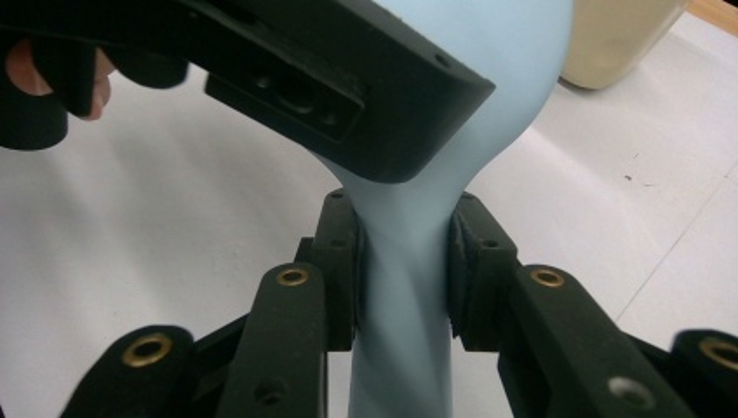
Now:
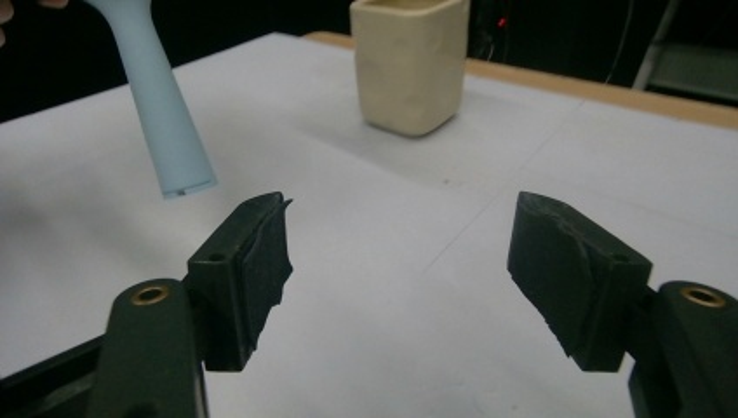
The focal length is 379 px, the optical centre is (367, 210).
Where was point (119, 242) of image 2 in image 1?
[192, 184]
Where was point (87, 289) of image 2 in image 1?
[161, 258]
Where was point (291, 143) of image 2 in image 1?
hidden
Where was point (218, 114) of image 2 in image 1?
out of view
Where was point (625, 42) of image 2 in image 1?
out of view
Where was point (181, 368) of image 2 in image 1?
on the gripper
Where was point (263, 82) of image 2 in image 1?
out of view
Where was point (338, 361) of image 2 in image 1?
out of view
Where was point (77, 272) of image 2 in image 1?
[141, 225]
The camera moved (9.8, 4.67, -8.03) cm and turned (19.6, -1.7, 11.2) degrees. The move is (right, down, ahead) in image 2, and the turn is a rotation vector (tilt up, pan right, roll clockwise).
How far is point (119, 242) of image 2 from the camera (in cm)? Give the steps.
In image 1: (192, 184)
Lens distortion: small
Corrected for the turn = (192, 184) rotated by (-19.6, 1.7, -11.2) degrees = (208, 351)
Disparity in y = 351 - 242 = 109 px
Pixels from centre = 351 - 210 = 141 px
Depth = (focal length * move down - pixels from centre * move ahead) / disparity = (379 * 4.67 - 141 * (-8.03)) / 109 = (1769.93 - (-1132.23)) / 109 = 2902.16 / 109 = 26.6 cm
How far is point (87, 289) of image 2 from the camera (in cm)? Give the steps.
In image 1: (161, 258)
Lens distortion: small
Corrected for the turn = (161, 258) rotated by (-19.6, 1.7, -11.2) degrees = (178, 444)
Disparity in y = 444 - 289 = 155 px
Pixels from centre = 444 - 210 = 234 px
Depth = (focal length * move down - pixels from centre * move ahead) / disparity = (379 * 4.67 - 234 * (-8.03)) / 155 = (1769.93 - (-1879.02)) / 155 = 3648.95 / 155 = 23.5 cm
